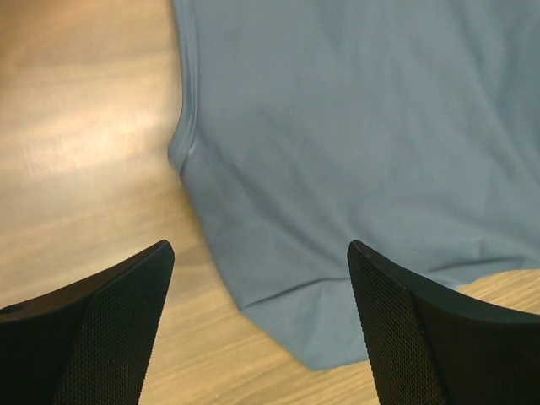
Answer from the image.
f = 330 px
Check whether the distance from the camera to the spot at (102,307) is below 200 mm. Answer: Yes
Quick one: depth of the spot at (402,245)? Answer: 279 mm
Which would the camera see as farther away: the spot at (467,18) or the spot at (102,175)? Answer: The spot at (467,18)
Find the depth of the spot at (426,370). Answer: 75 mm
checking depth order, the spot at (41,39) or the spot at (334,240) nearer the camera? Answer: The spot at (41,39)
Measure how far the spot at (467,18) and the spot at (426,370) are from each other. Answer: 283 mm
